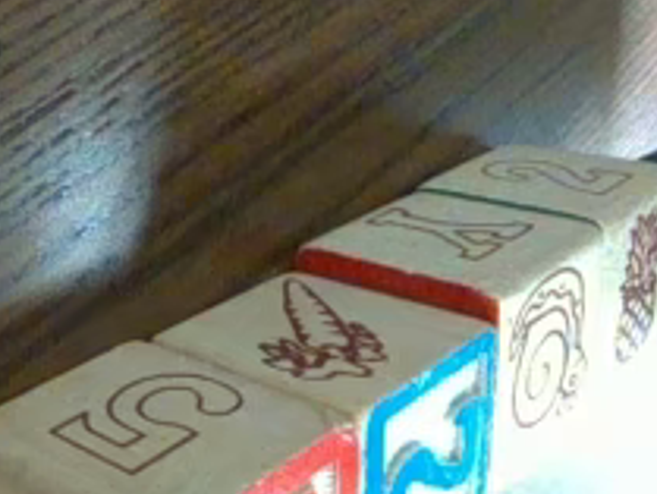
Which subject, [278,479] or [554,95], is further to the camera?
[554,95]

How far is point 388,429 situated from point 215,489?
2.5 centimetres

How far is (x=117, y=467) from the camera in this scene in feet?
0.320

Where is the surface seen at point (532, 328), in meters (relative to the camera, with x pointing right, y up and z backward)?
(0.025, -0.010, -0.140)

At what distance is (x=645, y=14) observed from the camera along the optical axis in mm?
235

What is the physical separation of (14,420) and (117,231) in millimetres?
26

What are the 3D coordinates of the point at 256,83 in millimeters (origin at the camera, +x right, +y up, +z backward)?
(-10, 21, -133)

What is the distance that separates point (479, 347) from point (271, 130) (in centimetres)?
3.8

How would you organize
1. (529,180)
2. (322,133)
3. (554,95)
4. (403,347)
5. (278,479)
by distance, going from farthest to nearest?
1. (554,95)
2. (529,180)
3. (322,133)
4. (403,347)
5. (278,479)

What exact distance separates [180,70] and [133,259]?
23 mm

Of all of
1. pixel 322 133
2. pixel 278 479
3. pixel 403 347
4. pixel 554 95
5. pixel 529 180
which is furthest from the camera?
pixel 554 95

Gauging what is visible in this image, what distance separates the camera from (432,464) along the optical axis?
12.4 cm

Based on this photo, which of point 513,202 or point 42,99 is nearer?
point 42,99

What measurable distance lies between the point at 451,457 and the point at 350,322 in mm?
19

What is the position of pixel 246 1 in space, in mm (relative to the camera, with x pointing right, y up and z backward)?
(-10, 30, -128)

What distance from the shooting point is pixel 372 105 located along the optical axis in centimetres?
15.7

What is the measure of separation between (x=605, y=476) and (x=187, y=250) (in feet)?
0.609

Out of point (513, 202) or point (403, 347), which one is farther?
point (513, 202)

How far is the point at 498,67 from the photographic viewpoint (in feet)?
0.610

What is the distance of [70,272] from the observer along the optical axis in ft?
0.370

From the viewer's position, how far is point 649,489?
320 millimetres

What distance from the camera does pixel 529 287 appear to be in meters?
0.137

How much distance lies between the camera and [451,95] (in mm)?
175
